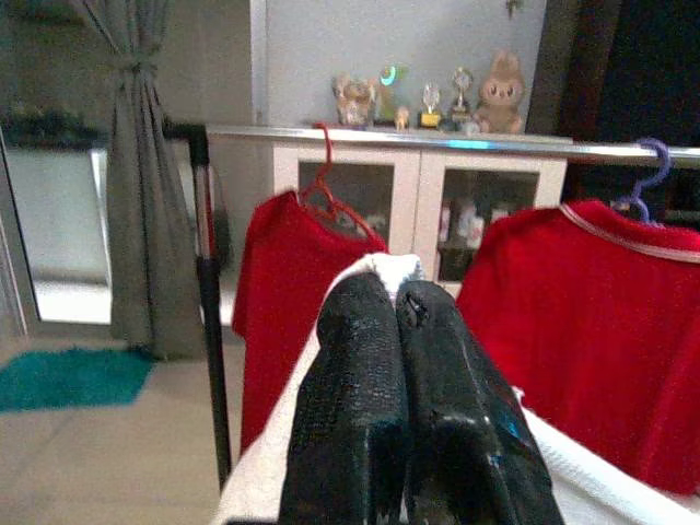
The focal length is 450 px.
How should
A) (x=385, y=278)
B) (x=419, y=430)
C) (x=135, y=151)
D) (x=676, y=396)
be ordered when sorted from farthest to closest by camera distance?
1. (x=135, y=151)
2. (x=676, y=396)
3. (x=385, y=278)
4. (x=419, y=430)

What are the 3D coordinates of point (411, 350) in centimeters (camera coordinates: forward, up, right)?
(7.0, -1.3, 0.9)

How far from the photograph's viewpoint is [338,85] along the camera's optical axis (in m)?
1.26

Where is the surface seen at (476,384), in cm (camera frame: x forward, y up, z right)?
(6.4, -1.7, 1.7)

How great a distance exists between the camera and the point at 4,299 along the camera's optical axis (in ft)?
4.78

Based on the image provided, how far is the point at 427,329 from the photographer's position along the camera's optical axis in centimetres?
7.3

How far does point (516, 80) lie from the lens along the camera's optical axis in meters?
1.25

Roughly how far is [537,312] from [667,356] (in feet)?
0.51

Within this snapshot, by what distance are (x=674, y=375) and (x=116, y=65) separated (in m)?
1.35

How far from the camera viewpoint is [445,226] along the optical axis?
116.0cm

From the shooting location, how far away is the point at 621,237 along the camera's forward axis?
546 millimetres

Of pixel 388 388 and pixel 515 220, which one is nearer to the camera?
pixel 388 388

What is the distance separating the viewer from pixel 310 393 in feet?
0.22

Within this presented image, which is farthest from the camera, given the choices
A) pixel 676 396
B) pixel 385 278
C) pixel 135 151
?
pixel 135 151

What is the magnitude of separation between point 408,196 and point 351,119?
36.0 centimetres

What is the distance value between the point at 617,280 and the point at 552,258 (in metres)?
0.08

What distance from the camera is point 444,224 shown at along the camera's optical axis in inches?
45.56

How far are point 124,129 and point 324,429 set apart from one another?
4.271 ft

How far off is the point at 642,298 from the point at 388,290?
1.859ft

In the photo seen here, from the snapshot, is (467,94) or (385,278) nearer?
(385,278)

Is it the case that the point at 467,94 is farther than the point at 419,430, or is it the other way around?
the point at 467,94

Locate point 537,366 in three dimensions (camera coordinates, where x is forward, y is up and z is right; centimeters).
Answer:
(63.2, -14.4, 25.9)

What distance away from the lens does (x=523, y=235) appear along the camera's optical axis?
0.62 m
